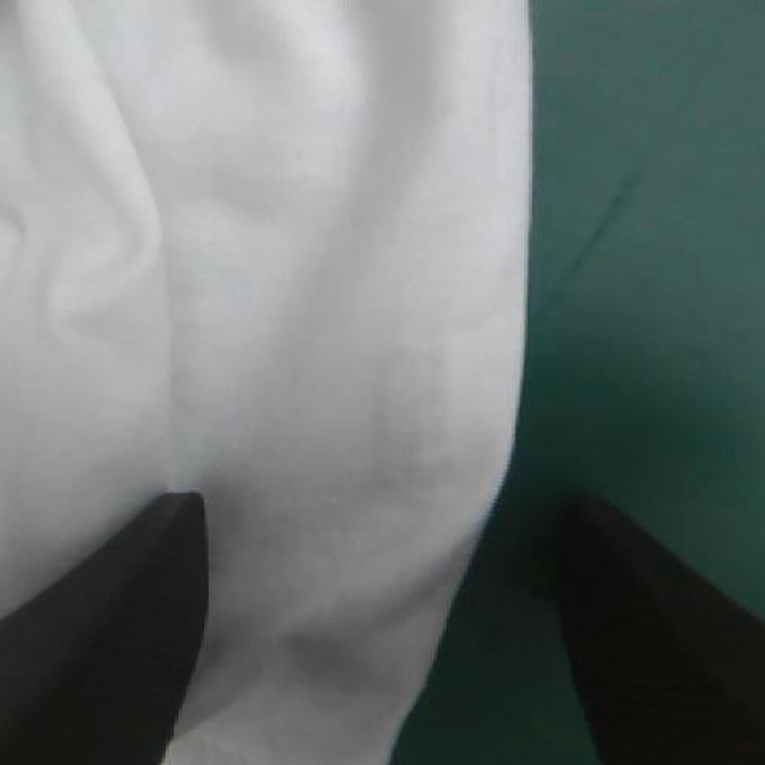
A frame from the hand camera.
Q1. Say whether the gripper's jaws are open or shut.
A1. The gripper's jaws are open, with a gap between them.

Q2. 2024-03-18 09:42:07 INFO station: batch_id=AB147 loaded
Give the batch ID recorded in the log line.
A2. The batch ID is AB147.

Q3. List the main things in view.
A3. White cloth, green surface, two dark gripper fingers

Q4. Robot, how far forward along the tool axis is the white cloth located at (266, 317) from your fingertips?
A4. 0.4 inches

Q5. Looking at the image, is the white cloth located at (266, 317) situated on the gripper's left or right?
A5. left

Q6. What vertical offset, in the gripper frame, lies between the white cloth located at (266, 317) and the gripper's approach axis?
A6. 1.4 inches up

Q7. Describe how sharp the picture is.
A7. Soft and somewhat blurry

